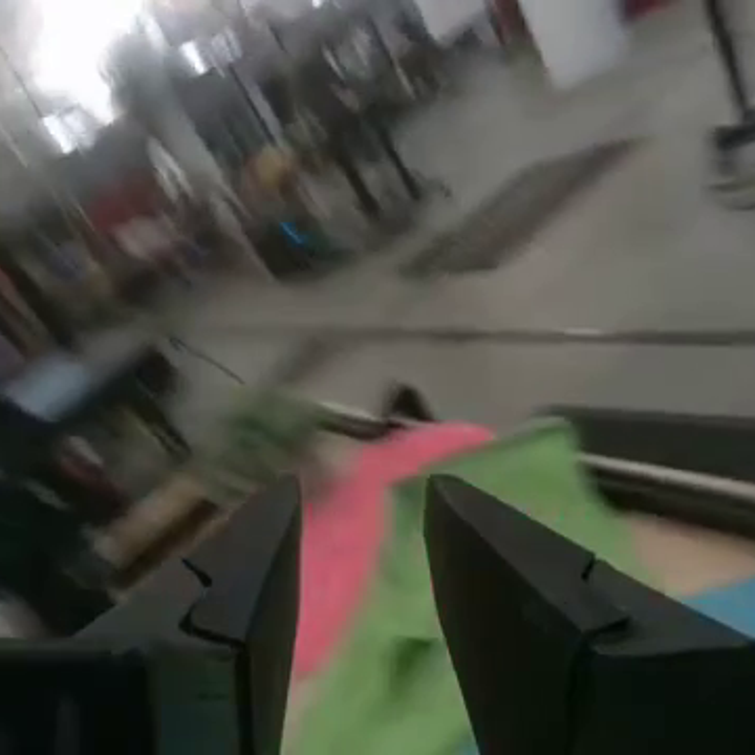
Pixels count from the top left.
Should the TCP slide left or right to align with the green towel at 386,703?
right
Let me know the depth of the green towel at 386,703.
43.6 cm
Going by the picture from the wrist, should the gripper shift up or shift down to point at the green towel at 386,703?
down
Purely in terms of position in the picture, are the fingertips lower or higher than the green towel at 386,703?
higher
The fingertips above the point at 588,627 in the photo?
yes
